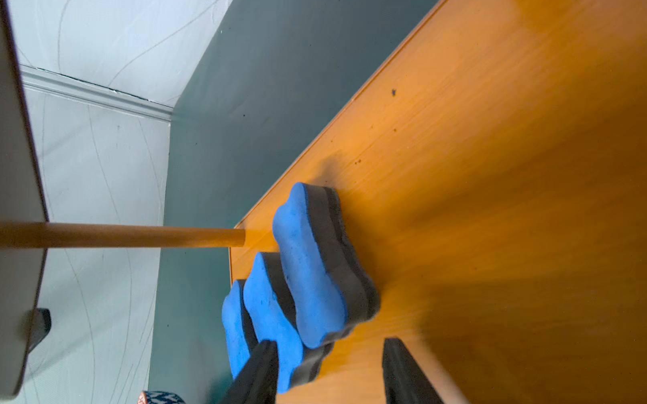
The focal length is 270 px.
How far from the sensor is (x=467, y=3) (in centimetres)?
11.1

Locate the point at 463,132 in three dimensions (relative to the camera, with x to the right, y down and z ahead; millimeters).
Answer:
(54, -25, 105)

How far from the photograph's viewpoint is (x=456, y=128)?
0.352ft

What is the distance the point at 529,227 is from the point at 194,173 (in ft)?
1.47

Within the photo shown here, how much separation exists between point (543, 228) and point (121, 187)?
733mm

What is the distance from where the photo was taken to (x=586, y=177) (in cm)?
7.7

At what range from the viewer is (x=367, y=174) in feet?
0.46

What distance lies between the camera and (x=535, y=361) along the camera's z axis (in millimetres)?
81

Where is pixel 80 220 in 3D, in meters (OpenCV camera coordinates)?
(-0.502, 0.035, 0.550)

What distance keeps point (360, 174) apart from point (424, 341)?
0.08m

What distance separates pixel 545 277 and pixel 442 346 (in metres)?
0.04

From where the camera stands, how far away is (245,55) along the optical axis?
1.032ft

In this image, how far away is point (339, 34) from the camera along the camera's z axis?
182 mm

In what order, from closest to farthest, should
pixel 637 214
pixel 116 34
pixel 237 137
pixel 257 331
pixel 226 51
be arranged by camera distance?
1. pixel 637 214
2. pixel 257 331
3. pixel 237 137
4. pixel 226 51
5. pixel 116 34

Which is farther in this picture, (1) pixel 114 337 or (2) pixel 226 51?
(1) pixel 114 337

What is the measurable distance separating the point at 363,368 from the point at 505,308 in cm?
7.1

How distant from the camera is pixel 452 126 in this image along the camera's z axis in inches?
4.29

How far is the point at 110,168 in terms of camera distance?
0.59 metres

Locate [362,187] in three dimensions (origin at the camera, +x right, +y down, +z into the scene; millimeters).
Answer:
(21, -7, 142)

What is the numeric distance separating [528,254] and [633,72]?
0.05 metres

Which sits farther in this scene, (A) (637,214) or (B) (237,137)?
(B) (237,137)

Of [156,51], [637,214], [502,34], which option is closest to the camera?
[637,214]

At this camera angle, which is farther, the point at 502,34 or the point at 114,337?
the point at 114,337
